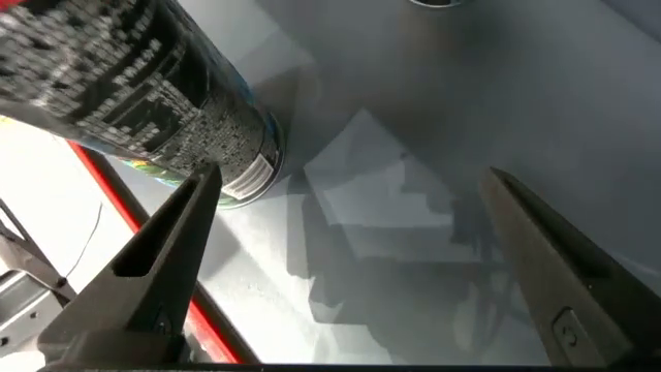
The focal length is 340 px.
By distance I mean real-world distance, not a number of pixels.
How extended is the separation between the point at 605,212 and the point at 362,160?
0.147 metres

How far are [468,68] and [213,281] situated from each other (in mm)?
211

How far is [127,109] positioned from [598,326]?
0.415 ft

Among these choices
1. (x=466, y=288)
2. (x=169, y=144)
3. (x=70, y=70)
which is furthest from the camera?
(x=466, y=288)

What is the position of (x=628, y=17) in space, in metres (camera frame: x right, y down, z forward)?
(0.187, -0.105, 0.209)

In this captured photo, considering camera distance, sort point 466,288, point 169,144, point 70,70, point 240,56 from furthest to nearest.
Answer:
point 240,56 > point 466,288 > point 169,144 > point 70,70

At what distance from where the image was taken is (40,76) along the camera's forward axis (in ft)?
0.247

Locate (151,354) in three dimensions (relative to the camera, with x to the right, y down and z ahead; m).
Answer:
(-0.032, 0.031, 0.061)

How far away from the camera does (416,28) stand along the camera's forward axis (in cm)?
23.0

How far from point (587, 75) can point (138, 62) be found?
252 mm

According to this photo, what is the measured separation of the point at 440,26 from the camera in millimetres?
229

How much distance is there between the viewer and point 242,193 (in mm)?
190

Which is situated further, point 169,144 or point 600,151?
point 600,151

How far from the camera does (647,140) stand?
0.203 metres

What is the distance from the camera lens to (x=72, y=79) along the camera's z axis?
80 mm

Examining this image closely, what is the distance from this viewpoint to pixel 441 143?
214mm

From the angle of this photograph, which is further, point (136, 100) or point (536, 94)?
point (536, 94)

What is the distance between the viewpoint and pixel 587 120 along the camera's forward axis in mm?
208

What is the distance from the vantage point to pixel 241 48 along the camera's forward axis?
0.235 m

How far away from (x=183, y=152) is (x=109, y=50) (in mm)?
48

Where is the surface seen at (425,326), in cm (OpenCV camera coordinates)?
(5.5, 8.0, 19.1)

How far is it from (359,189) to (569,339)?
14.2 cm

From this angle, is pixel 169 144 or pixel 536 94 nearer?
pixel 169 144
